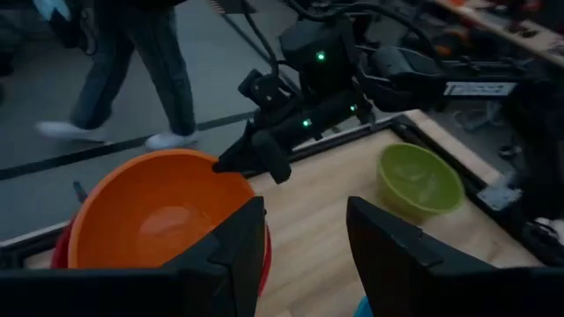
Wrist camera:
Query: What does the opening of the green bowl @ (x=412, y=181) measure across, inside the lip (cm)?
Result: 17
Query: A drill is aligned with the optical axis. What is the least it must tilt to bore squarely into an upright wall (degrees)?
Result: 45
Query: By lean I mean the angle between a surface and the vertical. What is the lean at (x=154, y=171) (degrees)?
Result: 13
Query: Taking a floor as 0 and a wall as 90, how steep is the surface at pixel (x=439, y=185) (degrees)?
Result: 48
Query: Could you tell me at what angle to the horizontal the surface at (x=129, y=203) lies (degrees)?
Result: 68
